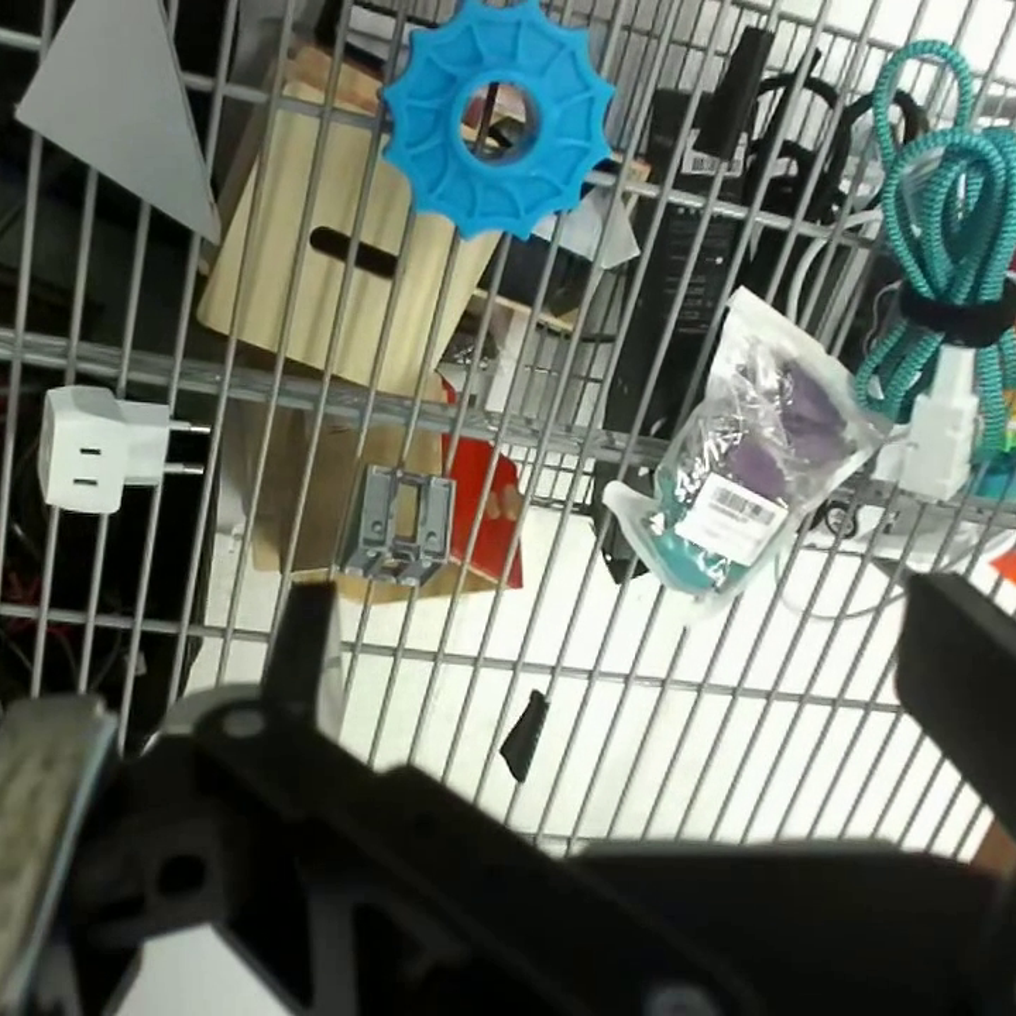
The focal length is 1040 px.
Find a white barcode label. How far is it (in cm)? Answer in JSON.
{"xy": [734, 518], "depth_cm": 46.5}
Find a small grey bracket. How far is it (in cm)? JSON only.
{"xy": [398, 524], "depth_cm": 45.9}
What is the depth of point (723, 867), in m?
0.094
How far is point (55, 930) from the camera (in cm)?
8.5
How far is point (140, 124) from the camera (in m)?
0.341
